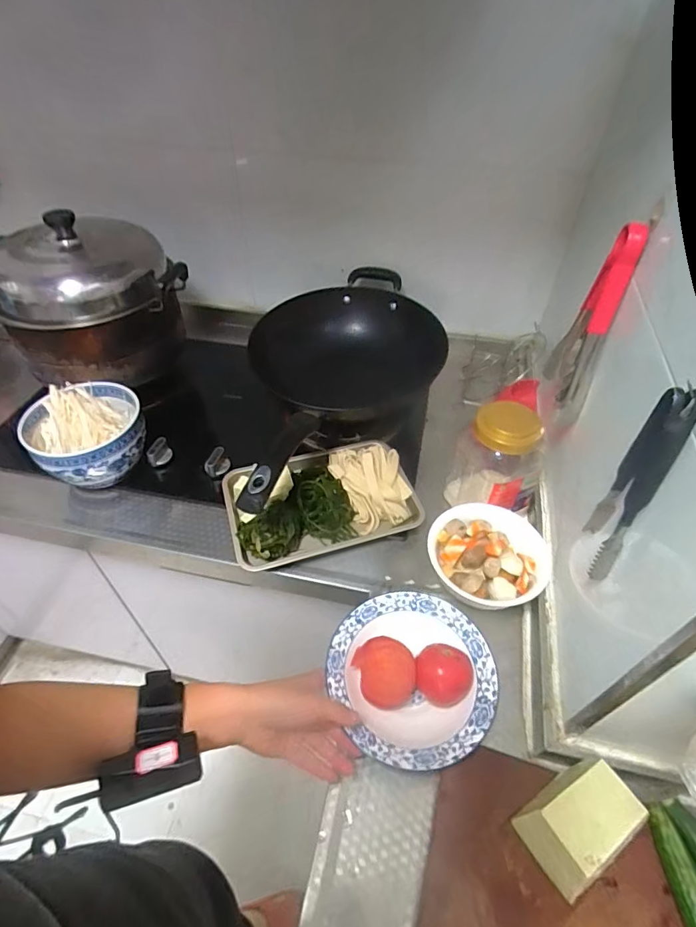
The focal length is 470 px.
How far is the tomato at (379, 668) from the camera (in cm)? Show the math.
Edges: (383, 636), (383, 710)
Real size: about 8.0 cm
Apparent size = 710 - 636 = 74 px
Depth = focal length * real size / apparent size = 470 * 8.0 / 74 = 50.8 cm
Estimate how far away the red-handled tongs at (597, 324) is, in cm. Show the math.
Edges: (627, 223), (547, 423)
Real size: about 25.3 cm
Apparent size = sqrt((627 - 547)^2 + (423 - 223)^2) = 215 px
Depth = focal length * real size / apparent size = 470 * 25.3 / 215 = 55.3 cm
